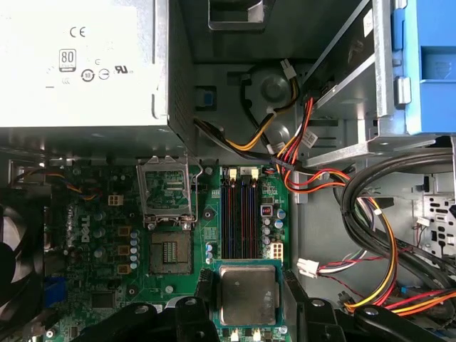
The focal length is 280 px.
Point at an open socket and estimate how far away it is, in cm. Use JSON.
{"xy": [169, 252], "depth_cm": 27.6}
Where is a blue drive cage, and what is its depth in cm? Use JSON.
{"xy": [428, 68], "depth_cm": 13.7}
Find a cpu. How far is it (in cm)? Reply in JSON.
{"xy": [248, 291], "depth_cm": 14.8}
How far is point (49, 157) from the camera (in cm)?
27.4
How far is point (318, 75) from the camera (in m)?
0.240
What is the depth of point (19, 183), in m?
0.239
